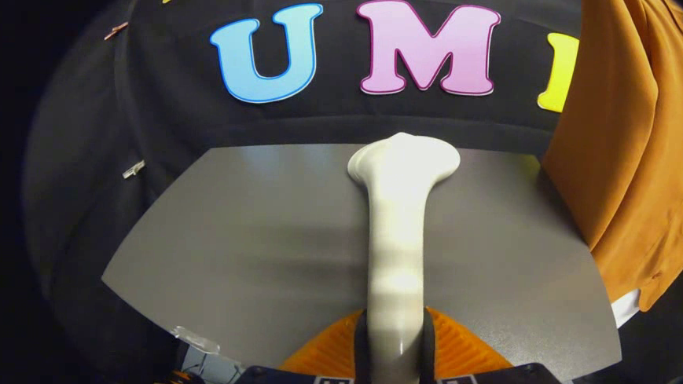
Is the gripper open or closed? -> Closed around a long object
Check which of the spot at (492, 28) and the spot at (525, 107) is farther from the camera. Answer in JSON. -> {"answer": "spot at (525, 107)"}
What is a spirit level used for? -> A spirit level is used to check whether a surface is perfectly horizontal or vertical.
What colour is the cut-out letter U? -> The letter U is light blue.
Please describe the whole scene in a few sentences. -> A long, smooth object with a flared end stretches up the middle of the view over a flat grey surface. Behind the surface is dark fabric with large cut-out letters on it. A piece of cloth hangs down on the right side.
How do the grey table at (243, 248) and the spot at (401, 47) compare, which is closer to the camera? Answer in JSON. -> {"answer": "grey table at (243, 248)"}
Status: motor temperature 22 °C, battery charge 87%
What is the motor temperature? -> 22 °C
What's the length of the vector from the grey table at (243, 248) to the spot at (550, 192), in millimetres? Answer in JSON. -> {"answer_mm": 338}
